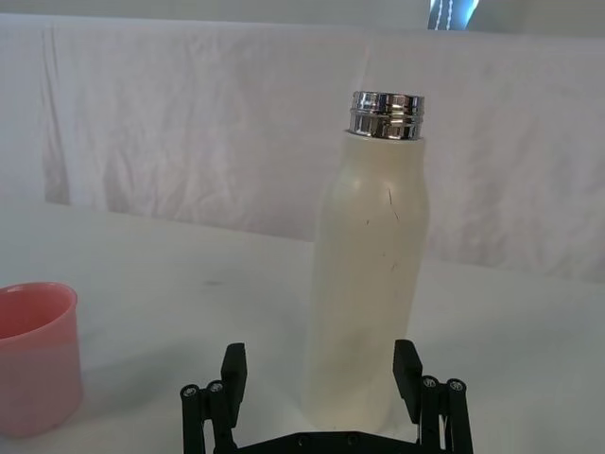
Which one's further back, the spot at (217, 103) or the thermos at (370, 274)?
Answer:
spot at (217, 103)
In this picture, how far from the camera is the spot at (552, 32)? Use mm. Digits only.
Answer:
681
I'd like the distance from the camera to the spot at (266, 298). Use mm. Digits only.
Answer:
420
Depth estimate for the spot at (303, 84), please. Use mm. Digits only.
Answer:
555
What's the as-the-crow-flies distance from the thermos at (370, 274) to the spot at (217, 103)? Use mm. Digits only.
Answer:
481
Does the spot at (26, 249) fall at a range of less than 200 mm from the camera? (yes/no)
Answer:
No.
Find how much deeper the spot at (445, 371) is than the spot at (313, 326) in this image. Use mm. Digits only.
Answer:
78
